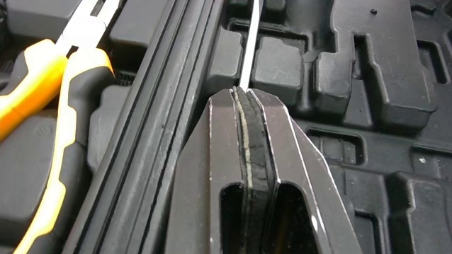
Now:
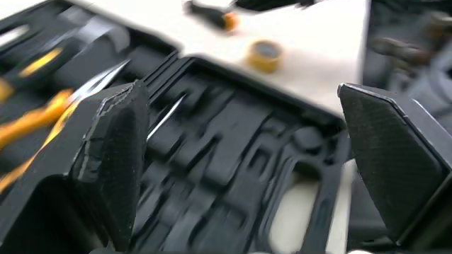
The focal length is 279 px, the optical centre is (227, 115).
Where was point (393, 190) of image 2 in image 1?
on the gripper
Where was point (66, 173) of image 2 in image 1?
on the gripper
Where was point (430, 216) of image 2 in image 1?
on the gripper
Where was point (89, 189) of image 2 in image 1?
on the gripper
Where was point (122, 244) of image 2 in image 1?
on the gripper
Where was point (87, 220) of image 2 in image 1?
on the gripper
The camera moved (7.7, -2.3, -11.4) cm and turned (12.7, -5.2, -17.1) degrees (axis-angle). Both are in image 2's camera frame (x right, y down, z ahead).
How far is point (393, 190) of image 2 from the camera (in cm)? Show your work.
Match in image 1: it moves with the camera, so can't triangulate
Depth by eye: about 6.9 cm
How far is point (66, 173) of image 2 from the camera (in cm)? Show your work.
Match in image 1: it moves with the camera, so can't triangulate
Depth by eye: about 5.3 cm
